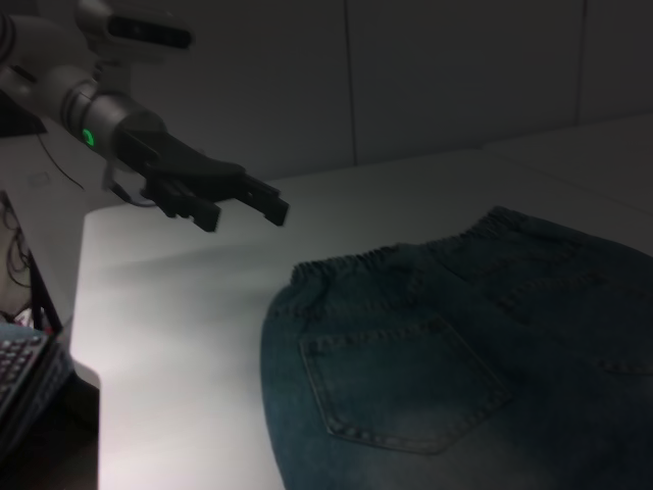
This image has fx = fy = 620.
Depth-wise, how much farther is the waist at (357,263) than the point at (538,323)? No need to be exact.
approx. 10 centimetres
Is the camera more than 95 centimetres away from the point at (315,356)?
no
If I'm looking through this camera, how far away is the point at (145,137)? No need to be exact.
approx. 48 centimetres
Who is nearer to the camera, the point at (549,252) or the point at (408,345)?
the point at (408,345)
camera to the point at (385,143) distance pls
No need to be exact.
approx. 95 centimetres
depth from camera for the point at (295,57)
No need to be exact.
approx. 86 centimetres
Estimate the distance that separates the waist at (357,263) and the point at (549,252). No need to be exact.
approx. 17 centimetres
